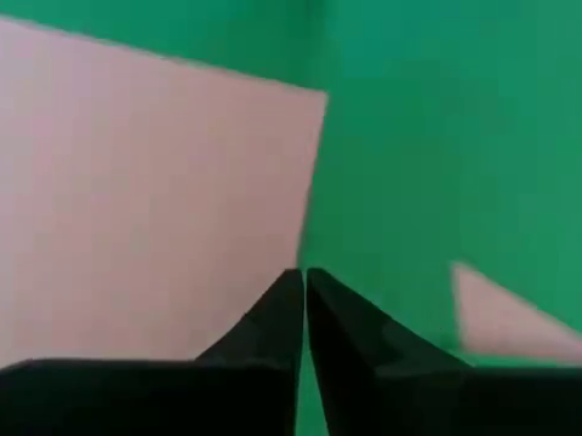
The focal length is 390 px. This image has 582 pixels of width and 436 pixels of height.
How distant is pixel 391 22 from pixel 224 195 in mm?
83

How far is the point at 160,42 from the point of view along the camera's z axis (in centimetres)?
12.9

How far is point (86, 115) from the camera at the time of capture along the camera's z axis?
0.123 meters

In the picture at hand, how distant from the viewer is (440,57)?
0.448 feet

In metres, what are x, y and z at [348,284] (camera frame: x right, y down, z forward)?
(0.017, 0.020, 0.119)

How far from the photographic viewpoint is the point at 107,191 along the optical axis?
4.71 inches

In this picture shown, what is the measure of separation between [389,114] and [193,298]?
86mm

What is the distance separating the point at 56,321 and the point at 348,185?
3.83 inches

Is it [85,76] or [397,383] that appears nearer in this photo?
[397,383]

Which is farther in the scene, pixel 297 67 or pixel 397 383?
pixel 297 67

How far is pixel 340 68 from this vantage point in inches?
5.19

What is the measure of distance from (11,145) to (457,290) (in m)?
0.146

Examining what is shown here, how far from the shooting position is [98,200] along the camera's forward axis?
0.390 ft

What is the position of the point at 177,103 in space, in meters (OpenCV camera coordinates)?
(-0.037, -0.038, 0.127)

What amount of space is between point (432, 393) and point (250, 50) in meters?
0.119

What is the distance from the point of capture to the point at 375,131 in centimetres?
12.9

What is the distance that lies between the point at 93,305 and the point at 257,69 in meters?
0.091

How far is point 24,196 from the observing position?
0.116 m

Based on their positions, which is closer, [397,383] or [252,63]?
[397,383]

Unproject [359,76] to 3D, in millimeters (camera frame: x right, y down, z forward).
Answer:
(23, -47, 132)

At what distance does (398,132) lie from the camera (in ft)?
0.426
